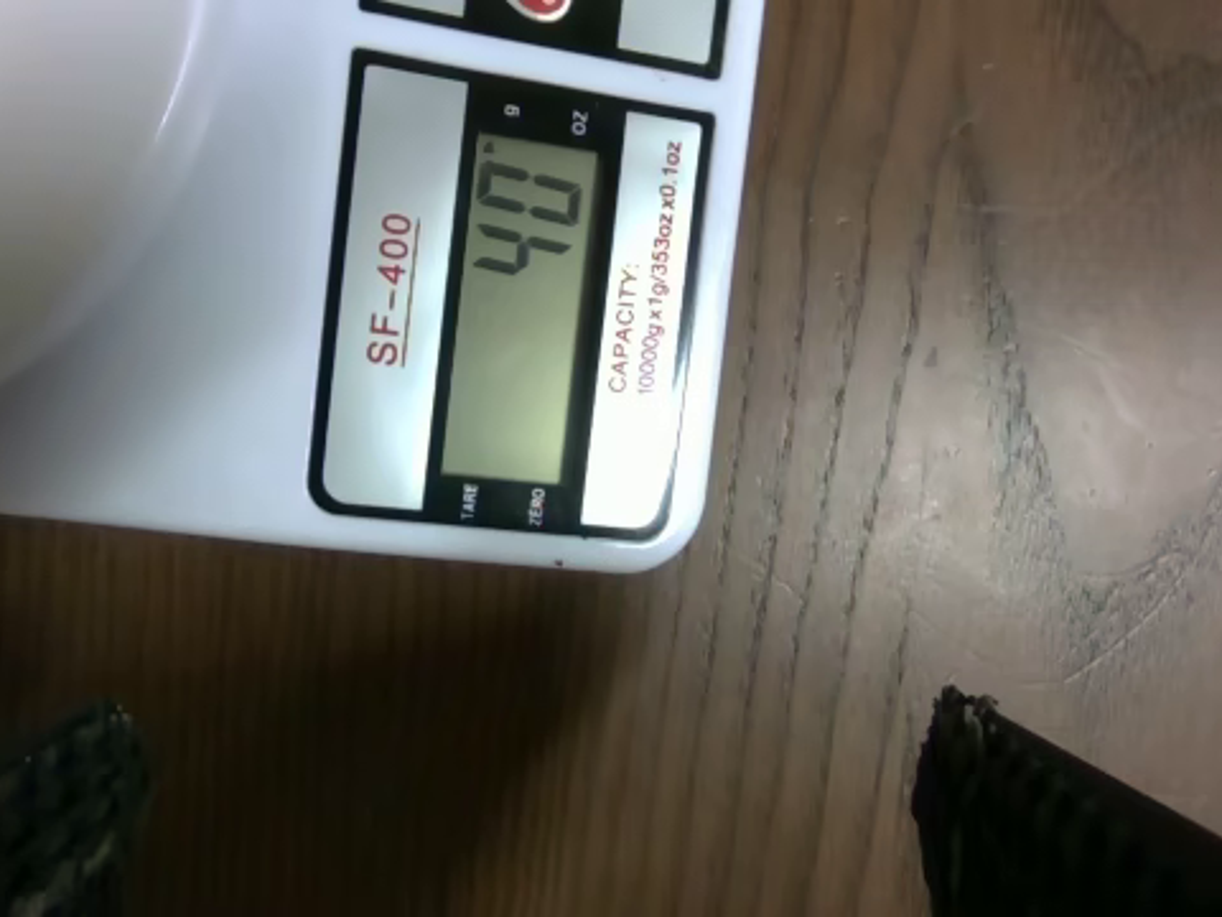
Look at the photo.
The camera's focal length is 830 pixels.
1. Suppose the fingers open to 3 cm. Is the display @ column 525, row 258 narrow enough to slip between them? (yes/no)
yes
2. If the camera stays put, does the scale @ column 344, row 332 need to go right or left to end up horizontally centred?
right
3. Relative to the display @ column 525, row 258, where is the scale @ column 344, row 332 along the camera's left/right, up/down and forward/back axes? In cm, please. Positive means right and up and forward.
-2.7, -1.2, -0.4
